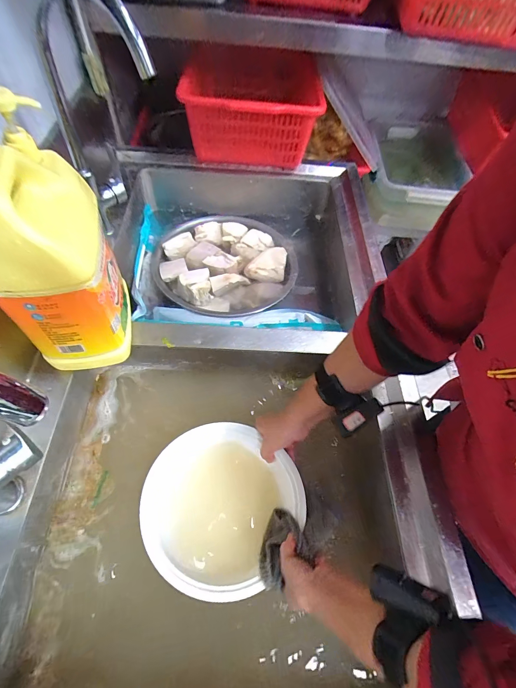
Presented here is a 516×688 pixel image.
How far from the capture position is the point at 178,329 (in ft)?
1.97

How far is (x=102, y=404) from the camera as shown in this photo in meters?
0.58

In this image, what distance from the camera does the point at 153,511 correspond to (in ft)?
1.52

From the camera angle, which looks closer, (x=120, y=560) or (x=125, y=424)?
(x=120, y=560)

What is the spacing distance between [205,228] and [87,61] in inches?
16.71

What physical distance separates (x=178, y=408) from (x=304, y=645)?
41.4cm

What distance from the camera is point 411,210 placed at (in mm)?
1074

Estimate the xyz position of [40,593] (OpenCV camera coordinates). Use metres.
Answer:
(-0.316, 0.363, 0.401)

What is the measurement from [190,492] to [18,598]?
0.26 meters

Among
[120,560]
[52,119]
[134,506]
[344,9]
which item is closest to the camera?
[120,560]

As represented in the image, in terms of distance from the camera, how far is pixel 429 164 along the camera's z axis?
1262mm

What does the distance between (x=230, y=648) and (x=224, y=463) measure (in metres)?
0.26

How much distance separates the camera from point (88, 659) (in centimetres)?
36.2

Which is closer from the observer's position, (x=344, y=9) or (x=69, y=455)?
(x=69, y=455)

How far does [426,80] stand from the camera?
4.222 feet

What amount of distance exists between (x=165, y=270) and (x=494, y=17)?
831mm

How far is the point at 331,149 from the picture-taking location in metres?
1.21

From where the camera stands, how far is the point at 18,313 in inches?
15.47

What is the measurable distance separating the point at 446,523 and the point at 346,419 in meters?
0.20

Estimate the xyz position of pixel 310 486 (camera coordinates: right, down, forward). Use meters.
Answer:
(0.090, 0.257, 0.531)

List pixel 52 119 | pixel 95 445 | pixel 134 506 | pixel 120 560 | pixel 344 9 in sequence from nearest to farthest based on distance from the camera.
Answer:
pixel 120 560, pixel 134 506, pixel 95 445, pixel 52 119, pixel 344 9

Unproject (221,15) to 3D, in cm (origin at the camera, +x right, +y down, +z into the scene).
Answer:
(-8.2, -68.9, 74.8)

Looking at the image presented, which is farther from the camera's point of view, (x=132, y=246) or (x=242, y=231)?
(x=242, y=231)
